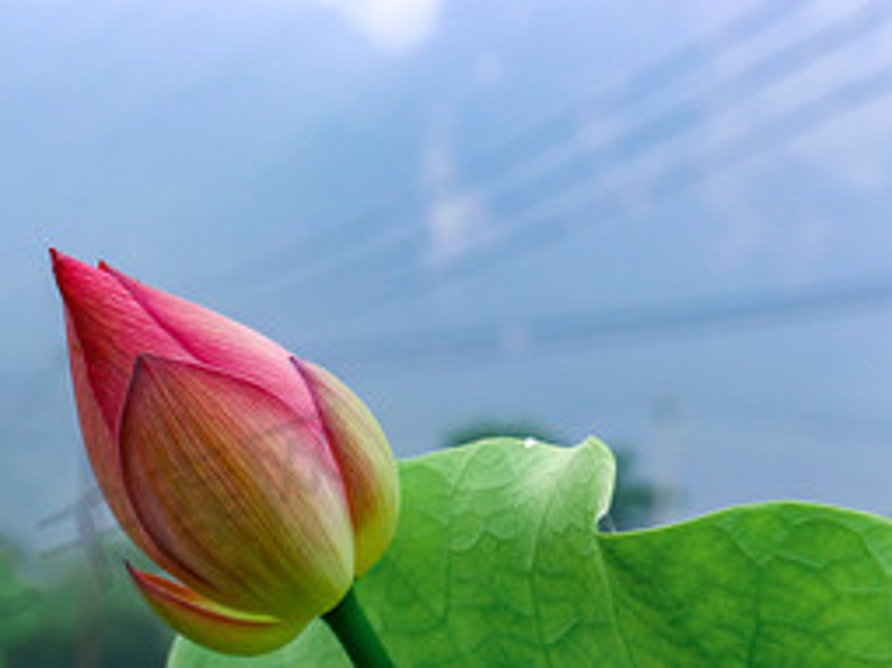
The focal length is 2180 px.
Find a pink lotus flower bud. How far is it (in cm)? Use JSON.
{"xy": [225, 463], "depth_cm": 52.9}
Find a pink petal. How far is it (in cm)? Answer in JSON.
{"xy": [236, 491], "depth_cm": 52.8}
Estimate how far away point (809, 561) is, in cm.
56.3
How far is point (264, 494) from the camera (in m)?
0.53
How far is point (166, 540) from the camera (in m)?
0.53
